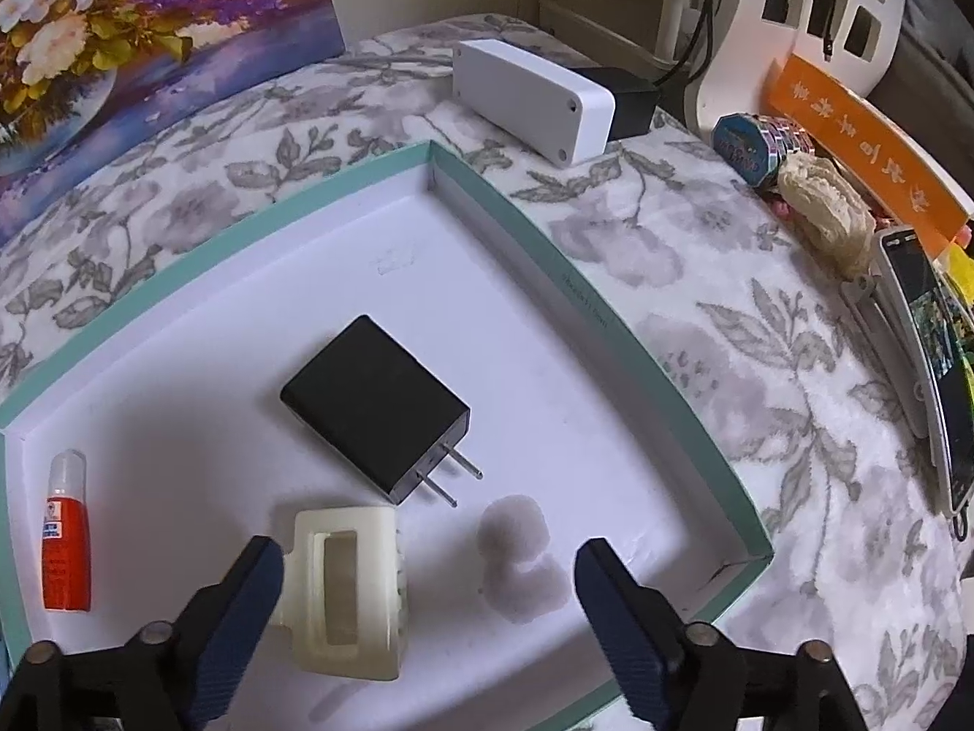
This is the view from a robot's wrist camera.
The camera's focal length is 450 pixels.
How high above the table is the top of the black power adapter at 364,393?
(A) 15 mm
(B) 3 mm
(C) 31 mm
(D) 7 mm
C
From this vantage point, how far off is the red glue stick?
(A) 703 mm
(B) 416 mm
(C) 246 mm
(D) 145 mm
D
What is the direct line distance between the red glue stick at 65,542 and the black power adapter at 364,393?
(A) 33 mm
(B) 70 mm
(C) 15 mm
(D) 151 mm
D
